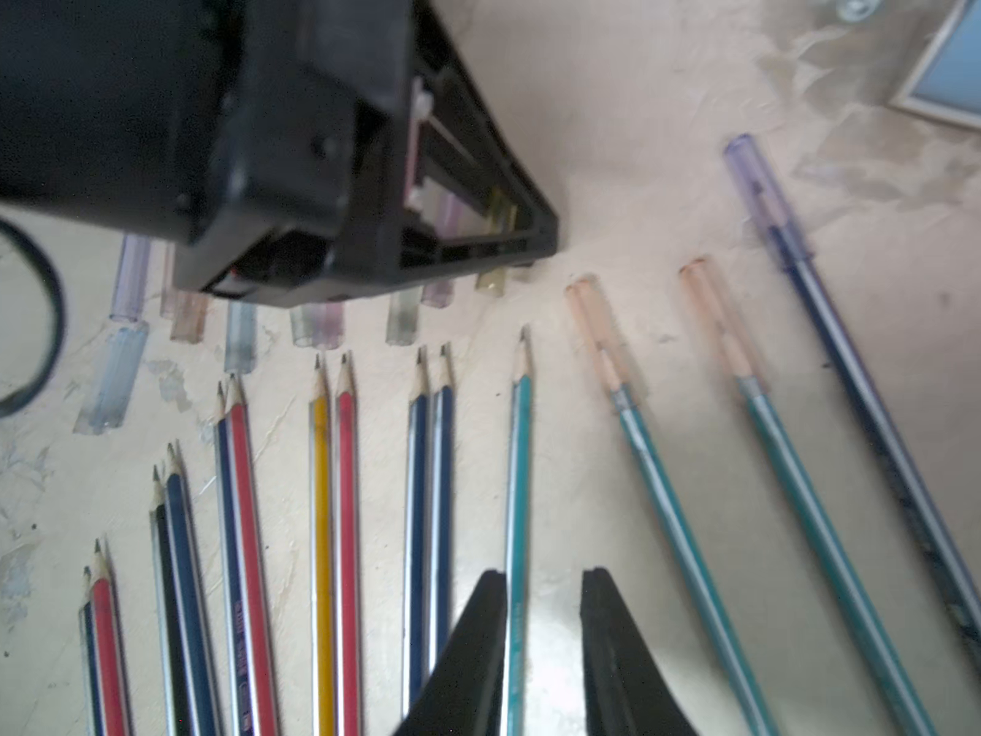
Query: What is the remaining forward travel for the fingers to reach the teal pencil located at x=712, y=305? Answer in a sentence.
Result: Along the gripper's pointing direction, the teal pencil located at x=712, y=305 lies ahead of the fingertips by 7.1 centimeters.
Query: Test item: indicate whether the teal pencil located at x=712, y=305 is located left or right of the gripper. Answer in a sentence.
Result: The teal pencil located at x=712, y=305 lies to the gripper's right.
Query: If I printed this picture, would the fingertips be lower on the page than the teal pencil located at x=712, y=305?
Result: Yes.
